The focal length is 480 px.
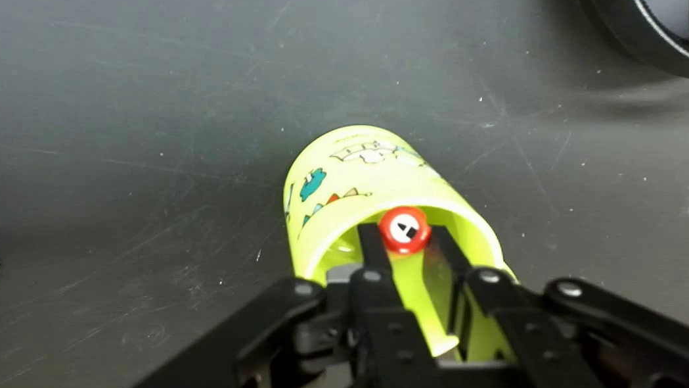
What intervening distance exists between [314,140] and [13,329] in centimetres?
21.4

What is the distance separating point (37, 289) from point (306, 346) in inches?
9.04

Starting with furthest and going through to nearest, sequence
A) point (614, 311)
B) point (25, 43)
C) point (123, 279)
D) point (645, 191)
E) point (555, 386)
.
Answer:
point (645, 191), point (123, 279), point (25, 43), point (614, 311), point (555, 386)

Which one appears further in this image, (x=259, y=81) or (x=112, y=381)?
(x=112, y=381)

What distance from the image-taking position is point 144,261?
27.8cm

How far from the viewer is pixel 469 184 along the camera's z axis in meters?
0.300

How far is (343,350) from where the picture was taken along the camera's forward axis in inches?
4.82

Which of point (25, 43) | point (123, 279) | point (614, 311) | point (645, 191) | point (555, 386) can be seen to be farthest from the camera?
point (645, 191)

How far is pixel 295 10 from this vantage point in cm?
23.7

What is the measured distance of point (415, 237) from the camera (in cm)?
16.7

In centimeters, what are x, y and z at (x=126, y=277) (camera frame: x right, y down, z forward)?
(-13.0, 5.0, 28.0)

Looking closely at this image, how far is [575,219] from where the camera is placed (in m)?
0.329

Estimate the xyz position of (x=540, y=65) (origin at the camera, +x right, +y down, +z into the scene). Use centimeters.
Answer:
(10.9, -7.1, 27.6)

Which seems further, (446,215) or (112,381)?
(112,381)

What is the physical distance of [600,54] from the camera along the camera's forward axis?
11.05 inches

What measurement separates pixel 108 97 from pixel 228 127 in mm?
60

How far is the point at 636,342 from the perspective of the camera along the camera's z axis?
0.106m

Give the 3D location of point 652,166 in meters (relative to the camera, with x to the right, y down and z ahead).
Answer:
(0.198, -0.018, 0.323)

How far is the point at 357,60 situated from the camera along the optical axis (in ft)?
0.832

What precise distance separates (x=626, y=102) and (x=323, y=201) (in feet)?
0.680

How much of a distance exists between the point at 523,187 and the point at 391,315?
0.761 feet

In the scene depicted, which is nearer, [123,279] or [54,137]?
[54,137]

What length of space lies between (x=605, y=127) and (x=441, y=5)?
13.3cm
